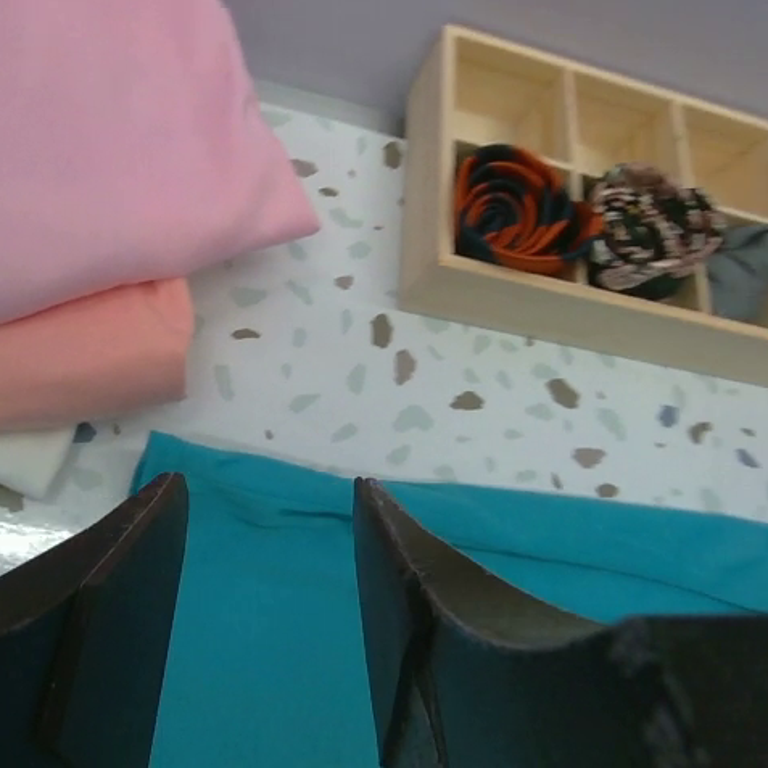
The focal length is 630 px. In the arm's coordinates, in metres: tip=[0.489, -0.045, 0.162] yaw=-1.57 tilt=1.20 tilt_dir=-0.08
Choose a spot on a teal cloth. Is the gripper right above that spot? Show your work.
Teal cloth: pixel (266, 680)
Where the gripper would land: (212, 551)
Gap right in the image: about 0.025 m
Gap up in the image: about -0.054 m
Image right, in the arm's axes = (cos(yaw), sin(yaw)) = (cos(-1.57), sin(-1.57)) = (0.001, -1.000)
Image up, in the arm's axes = (-sin(yaw), cos(yaw)) = (1.000, 0.001)
Move = gap right * image right + gap up * image up = 0.025 * (0.001, -1.000) + (-0.054) * (1.000, 0.001) = (-0.054, -0.025) m
Goal = tip + move = (0.489, -0.045) + (-0.054, -0.025) = (0.435, -0.070) m
Length of the move = sqrt((-0.054)^2 + (-0.025)^2) = 0.060 m
Lined up (within 0.02 m)? 0.060 >= 0.02, so no
